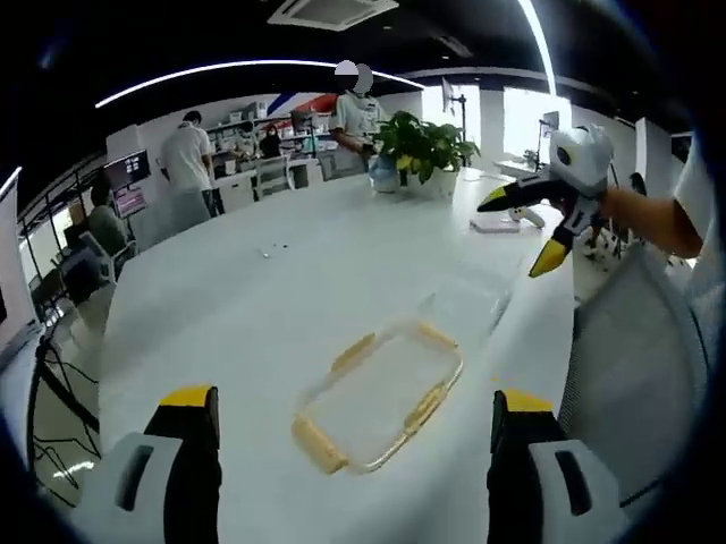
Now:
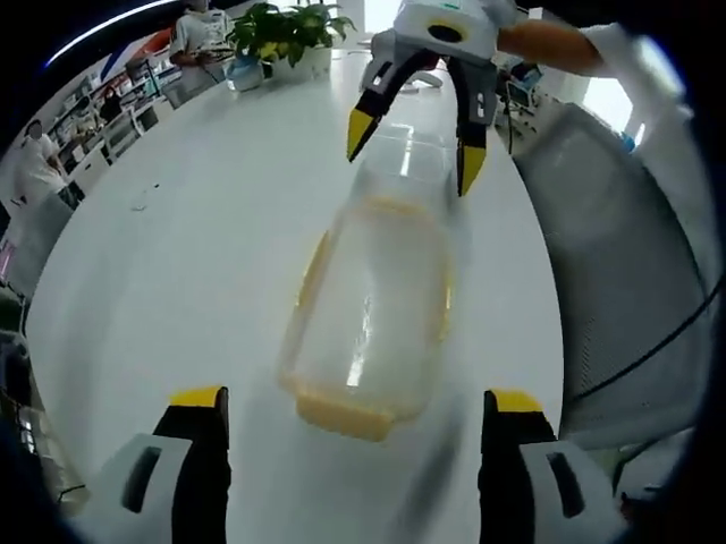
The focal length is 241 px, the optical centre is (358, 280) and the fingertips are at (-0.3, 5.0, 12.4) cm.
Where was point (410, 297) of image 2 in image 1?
[404, 396]
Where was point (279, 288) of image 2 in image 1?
[325, 355]
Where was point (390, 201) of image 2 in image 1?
[435, 329]
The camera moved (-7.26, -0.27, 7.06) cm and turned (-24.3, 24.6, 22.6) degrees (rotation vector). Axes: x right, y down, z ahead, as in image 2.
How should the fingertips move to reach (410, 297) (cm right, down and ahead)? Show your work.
Match in image 1: (404, 396)
Lens distortion: too large to triangulate
Depth by eye ≈ 18.8 cm
Right of the camera = (x - centre x) * depth / focal length = (410 - 358) * 18.8 / 241 = 4.1 cm
Down from the camera = (y - centre y) * depth / focal length = (297 - 280) * 18.8 / 241 = 1.3 cm
Offset = (right, down, depth) - fingertips = (4.1, 1.3, 18.8) - (-0.3, 5.0, 12.4) = (4.4, -3.7, 6.4) cm
Would closing now pinch that exact spot? no
